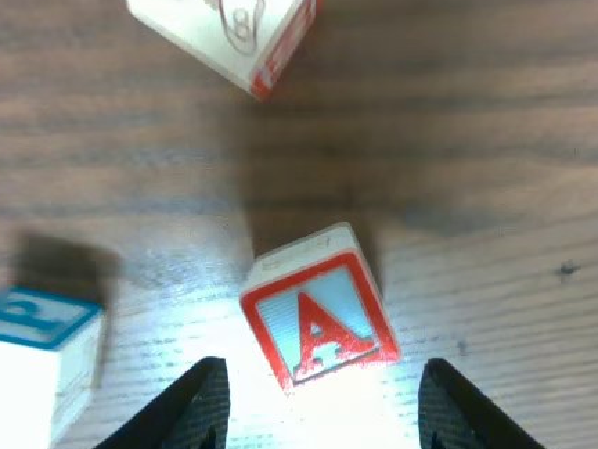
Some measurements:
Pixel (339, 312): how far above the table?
3.0 cm

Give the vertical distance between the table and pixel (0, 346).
3.0 cm

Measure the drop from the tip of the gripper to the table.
4.0 cm

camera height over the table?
12.7 cm

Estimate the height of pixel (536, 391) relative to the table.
0.0 cm

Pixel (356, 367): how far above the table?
3.0 cm

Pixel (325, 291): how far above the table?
3.0 cm

